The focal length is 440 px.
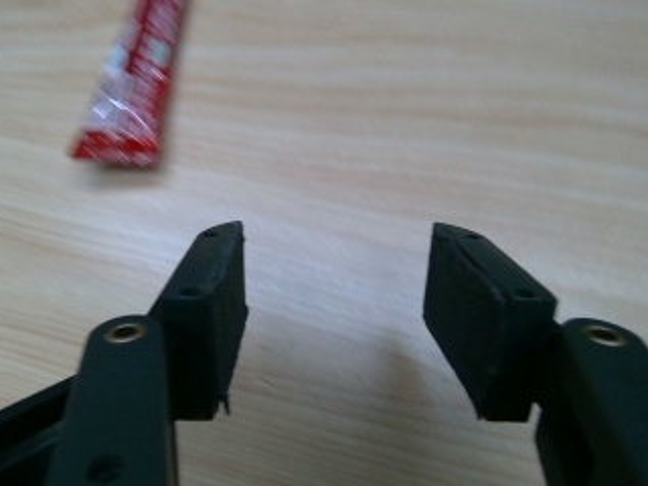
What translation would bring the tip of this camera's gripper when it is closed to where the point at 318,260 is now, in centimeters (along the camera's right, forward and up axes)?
(-0.4, 2.1, 0.3)

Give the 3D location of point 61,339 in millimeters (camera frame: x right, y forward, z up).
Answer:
(-72, 117, -27)

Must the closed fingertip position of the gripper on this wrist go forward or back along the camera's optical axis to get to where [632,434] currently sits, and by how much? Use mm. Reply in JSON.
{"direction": "back", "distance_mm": 60}

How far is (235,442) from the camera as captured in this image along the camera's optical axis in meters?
0.107

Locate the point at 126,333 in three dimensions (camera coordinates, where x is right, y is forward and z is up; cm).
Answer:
(-3.2, 6.9, -1.5)

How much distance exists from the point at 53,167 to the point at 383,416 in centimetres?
13.3

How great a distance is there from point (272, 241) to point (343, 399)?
0.051 meters

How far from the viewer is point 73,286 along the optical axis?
0.124 m

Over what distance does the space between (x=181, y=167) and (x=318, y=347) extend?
0.077 meters

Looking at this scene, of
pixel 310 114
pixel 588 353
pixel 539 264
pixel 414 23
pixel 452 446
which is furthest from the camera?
pixel 414 23

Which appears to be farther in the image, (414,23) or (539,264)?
(414,23)

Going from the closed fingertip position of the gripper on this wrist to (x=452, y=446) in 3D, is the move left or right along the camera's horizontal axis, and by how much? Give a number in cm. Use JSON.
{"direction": "right", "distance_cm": 2.9}

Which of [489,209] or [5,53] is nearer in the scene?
[489,209]

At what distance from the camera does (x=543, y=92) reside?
0.576 ft

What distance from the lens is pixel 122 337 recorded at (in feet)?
0.225

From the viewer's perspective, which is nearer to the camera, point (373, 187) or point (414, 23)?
point (373, 187)

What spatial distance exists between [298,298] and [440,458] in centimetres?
5.5

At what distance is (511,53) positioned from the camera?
0.611ft

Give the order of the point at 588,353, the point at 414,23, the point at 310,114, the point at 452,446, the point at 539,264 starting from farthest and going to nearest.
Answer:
the point at 414,23 → the point at 310,114 → the point at 539,264 → the point at 452,446 → the point at 588,353

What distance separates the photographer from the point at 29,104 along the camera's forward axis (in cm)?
15.9

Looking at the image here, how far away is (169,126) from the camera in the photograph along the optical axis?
157 mm

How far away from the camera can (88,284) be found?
0.409ft

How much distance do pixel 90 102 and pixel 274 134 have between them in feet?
0.236

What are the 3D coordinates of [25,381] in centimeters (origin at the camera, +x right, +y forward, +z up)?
(-7.9, 11.1, -3.7)

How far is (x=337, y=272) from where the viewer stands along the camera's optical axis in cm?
13.2

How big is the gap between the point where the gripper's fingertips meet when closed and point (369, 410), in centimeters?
3.5

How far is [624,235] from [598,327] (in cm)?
9.1
